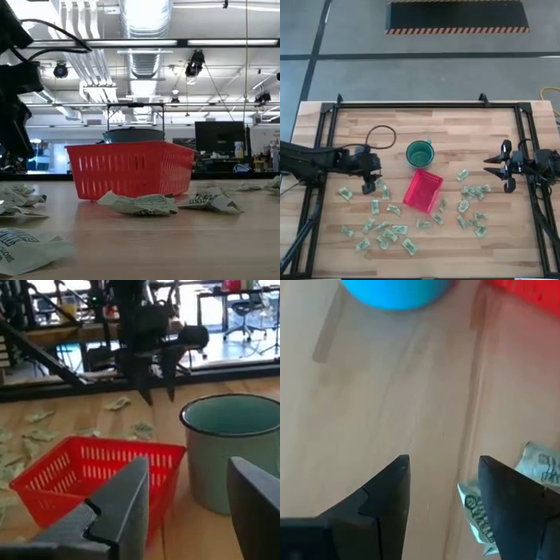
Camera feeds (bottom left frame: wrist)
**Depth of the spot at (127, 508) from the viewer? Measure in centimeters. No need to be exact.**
~7 cm

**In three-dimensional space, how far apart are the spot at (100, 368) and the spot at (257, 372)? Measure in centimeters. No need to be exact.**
~40 cm

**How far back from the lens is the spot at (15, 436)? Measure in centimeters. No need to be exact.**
~58 cm

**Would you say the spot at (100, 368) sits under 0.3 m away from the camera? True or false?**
false

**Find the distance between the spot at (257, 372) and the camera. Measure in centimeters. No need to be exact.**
~75 cm

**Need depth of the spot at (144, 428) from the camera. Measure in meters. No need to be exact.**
~0.56 m

